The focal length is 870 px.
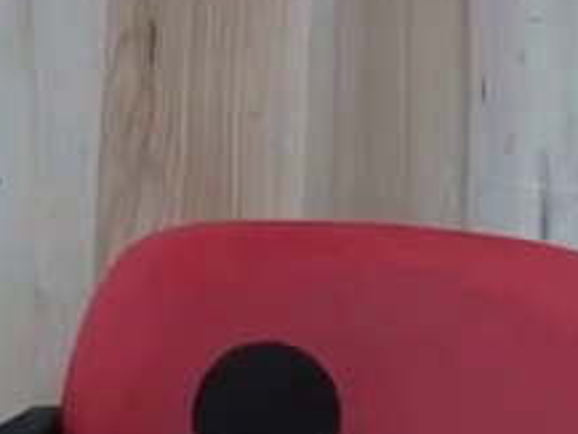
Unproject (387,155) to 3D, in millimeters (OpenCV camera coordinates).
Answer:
(19, -12, 171)

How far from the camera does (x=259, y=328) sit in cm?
10.2

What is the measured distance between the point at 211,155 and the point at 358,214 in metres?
0.031

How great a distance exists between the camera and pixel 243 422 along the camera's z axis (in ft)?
0.327

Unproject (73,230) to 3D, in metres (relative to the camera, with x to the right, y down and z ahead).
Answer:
(-0.042, 0.003, 0.172)

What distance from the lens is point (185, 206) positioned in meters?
0.171

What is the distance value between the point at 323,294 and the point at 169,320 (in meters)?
0.019

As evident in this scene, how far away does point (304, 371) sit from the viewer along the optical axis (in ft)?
0.331

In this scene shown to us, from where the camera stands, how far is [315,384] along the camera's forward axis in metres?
0.101

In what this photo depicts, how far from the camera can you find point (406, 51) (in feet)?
0.568

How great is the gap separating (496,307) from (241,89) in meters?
0.087

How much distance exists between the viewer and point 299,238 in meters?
0.105

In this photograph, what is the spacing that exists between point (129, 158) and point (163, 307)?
74mm

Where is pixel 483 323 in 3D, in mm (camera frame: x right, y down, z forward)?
(23, 13, 102)

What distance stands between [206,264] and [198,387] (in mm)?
15

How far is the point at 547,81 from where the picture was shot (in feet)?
0.562

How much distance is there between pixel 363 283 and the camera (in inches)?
4.06
